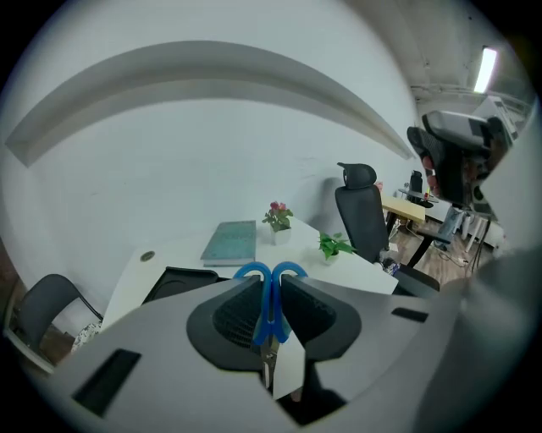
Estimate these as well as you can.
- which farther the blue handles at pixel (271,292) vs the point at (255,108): the point at (255,108)
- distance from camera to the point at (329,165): 77 centimetres
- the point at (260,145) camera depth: 53 centimetres
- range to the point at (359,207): 63 centimetres
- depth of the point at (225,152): 48 centimetres
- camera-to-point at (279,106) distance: 50 centimetres
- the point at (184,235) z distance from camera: 51 centimetres
